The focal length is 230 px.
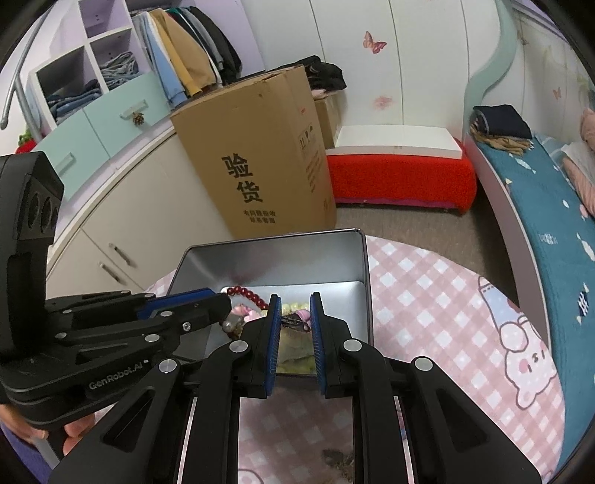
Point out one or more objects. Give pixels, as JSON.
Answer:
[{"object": "tin box", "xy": [363, 268]}, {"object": "small dark clip", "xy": [294, 321]}]

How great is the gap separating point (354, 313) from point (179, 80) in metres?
1.03

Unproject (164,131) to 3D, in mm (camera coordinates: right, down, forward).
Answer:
(-539, -484, 762)

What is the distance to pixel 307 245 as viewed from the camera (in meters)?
0.16

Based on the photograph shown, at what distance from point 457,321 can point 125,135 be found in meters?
1.02

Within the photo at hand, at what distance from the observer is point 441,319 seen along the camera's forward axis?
15.2cm

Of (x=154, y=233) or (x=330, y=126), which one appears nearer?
(x=154, y=233)

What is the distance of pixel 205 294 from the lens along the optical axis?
0.15 meters

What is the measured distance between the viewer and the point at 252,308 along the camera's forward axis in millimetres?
204

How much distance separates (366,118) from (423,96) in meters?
0.38

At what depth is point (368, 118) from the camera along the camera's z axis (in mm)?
1139

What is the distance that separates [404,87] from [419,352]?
1.32 m

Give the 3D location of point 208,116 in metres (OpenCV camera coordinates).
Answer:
(-0.279, -0.429, 0.628)

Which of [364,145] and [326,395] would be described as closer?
[326,395]

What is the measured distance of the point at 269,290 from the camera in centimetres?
21.6

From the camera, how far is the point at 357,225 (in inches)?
47.74

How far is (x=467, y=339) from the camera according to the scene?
0.13 m

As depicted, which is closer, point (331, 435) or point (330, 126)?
point (331, 435)
